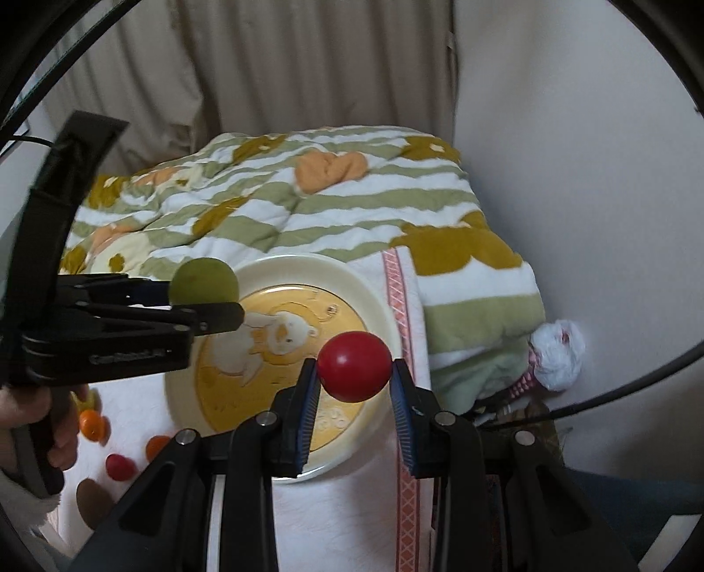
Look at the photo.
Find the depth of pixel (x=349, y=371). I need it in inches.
It's roughly 4 inches from the lens.
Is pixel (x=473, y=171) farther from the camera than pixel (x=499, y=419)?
Yes.
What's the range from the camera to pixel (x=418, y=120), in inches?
Pixel (x=418, y=120) sits about 42 inches away.
